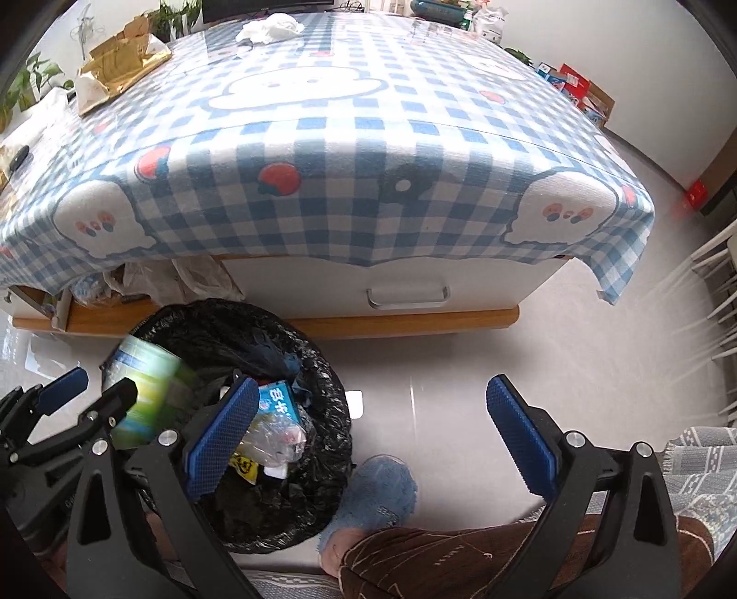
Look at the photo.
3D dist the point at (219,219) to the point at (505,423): 0.179 m
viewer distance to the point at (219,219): 0.148 m
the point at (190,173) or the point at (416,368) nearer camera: the point at (190,173)
